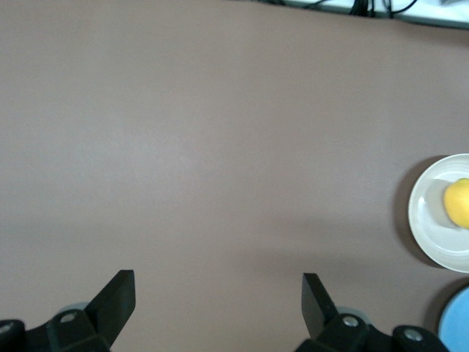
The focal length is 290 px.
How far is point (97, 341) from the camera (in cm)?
8.5
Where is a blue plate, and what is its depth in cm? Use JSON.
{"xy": [453, 331], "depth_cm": 47.4}
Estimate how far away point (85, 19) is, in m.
0.495
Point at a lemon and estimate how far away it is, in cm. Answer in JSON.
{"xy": [456, 193], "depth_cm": 44.9}
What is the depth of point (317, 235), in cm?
48.8
